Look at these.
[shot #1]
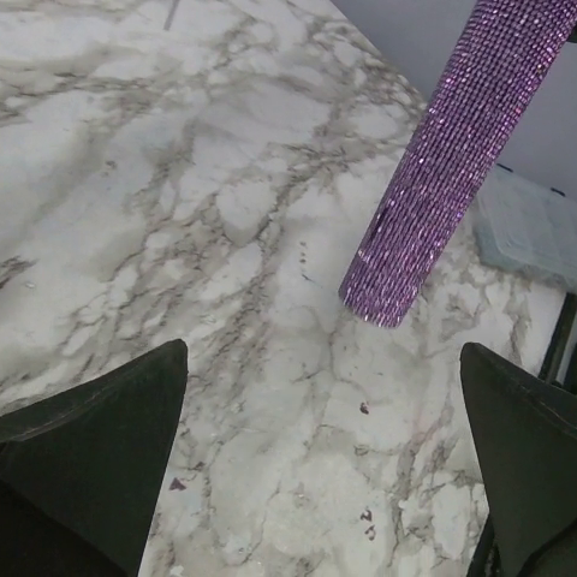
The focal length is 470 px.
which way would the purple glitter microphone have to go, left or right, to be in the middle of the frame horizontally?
left
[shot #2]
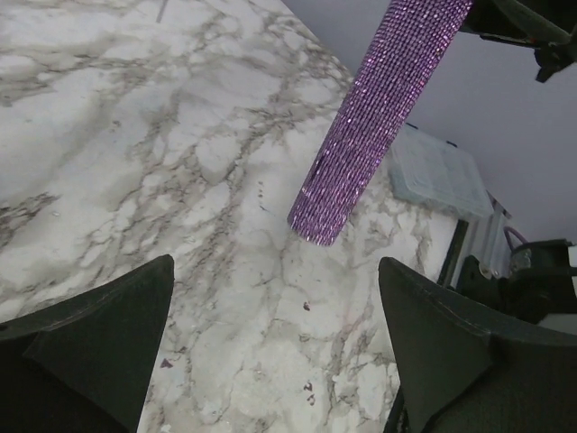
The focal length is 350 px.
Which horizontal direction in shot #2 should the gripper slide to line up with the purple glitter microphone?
right
